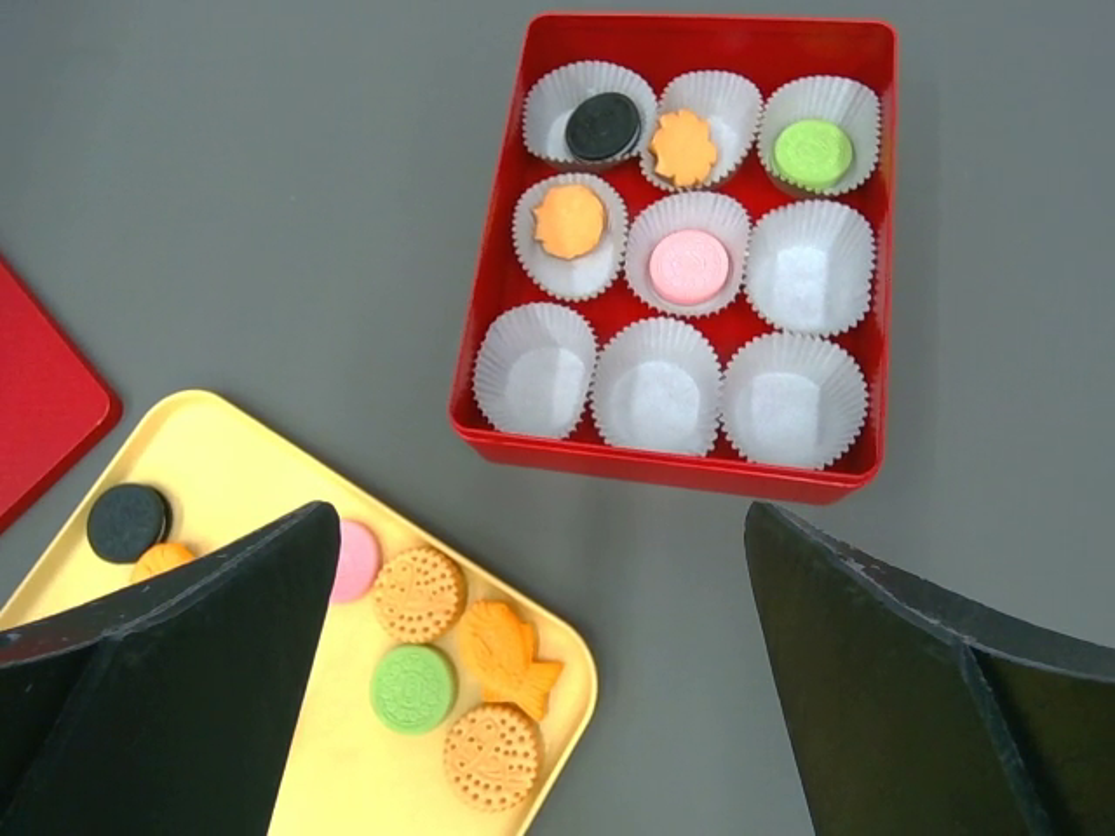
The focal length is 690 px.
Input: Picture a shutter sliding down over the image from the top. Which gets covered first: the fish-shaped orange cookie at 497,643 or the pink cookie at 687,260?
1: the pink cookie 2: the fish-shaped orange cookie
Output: 1: the pink cookie
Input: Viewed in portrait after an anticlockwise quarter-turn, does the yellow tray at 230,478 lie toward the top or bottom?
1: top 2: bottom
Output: 2: bottom
